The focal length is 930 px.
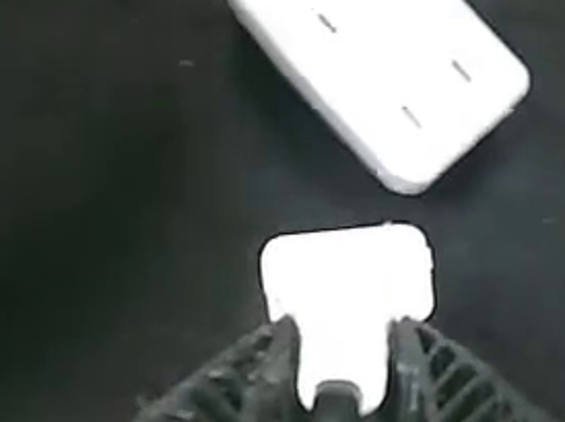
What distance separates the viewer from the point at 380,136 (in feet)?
0.524

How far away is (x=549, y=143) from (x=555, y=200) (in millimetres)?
11

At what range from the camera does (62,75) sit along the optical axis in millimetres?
179

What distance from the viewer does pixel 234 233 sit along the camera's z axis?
0.177 meters

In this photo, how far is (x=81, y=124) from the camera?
0.179 metres

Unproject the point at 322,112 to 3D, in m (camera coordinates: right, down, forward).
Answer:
(0.007, -0.018, 0.168)

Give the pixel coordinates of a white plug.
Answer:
(349, 274)

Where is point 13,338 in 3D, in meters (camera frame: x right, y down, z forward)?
(-0.048, 0.023, 0.175)

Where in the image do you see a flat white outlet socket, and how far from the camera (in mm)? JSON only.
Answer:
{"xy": [380, 64], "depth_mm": 161}

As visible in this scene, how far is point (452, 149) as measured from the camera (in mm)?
160

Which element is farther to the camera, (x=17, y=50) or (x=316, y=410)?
(x=17, y=50)

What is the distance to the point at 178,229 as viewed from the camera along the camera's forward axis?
0.582ft

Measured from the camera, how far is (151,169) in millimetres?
178

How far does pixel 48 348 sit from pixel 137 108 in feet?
0.153

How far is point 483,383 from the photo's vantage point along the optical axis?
0.355 feet

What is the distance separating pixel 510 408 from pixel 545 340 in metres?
0.077

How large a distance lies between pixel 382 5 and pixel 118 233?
64 mm

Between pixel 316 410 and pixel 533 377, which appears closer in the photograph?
pixel 316 410
